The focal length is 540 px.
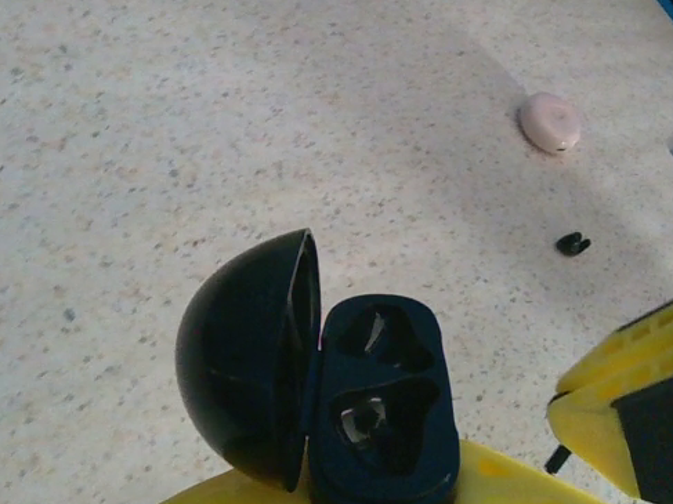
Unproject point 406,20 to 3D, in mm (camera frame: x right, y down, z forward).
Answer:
(54, -174, 409)

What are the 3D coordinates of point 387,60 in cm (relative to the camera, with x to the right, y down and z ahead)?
(3.6, -13.3, 37.8)

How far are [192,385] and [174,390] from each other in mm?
170

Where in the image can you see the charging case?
(382, 417)

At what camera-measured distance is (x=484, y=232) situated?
0.335 meters

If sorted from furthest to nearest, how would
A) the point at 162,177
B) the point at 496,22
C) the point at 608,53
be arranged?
the point at 608,53
the point at 496,22
the point at 162,177

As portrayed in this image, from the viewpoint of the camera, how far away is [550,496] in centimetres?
6.6

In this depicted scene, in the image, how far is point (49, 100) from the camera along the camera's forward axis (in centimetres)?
26.5

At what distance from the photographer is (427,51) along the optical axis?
40.1 centimetres

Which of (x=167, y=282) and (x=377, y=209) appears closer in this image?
(x=167, y=282)

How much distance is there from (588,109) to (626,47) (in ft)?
0.492

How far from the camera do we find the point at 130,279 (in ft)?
0.781

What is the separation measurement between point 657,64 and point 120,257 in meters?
0.576

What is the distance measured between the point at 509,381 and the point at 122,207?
216 mm

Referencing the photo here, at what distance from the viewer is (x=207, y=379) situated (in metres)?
0.064

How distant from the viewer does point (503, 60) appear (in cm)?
43.8

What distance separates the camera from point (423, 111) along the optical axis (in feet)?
1.203

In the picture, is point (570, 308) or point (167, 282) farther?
point (570, 308)
